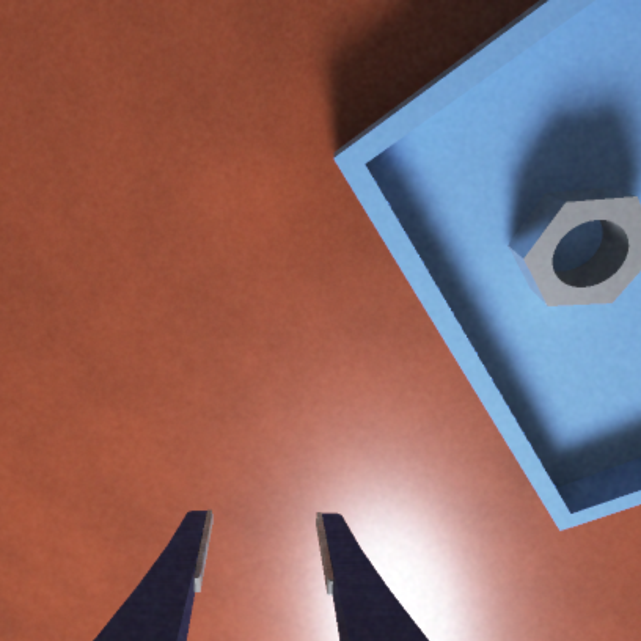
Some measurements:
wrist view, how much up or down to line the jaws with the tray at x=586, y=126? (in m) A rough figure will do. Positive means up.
+0.10

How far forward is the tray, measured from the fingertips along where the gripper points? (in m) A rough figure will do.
0.06

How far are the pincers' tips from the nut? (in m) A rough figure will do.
0.13

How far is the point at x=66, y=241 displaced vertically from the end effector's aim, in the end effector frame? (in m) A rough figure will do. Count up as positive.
+0.06

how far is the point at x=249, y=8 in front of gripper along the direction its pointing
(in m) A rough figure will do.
0.07

